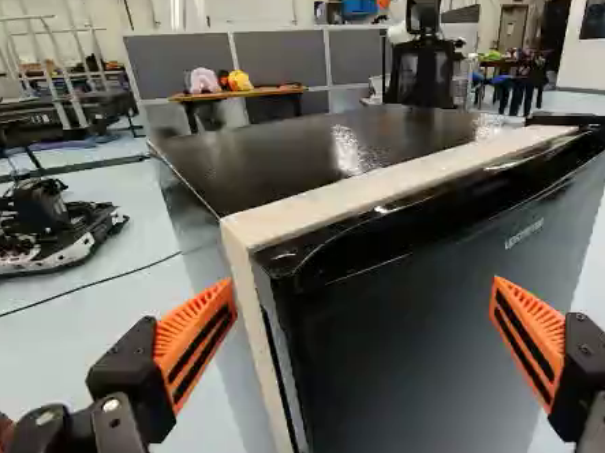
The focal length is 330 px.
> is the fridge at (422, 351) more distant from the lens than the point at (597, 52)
No
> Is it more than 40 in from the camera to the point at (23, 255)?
Yes
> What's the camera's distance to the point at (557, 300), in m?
About 0.387 m
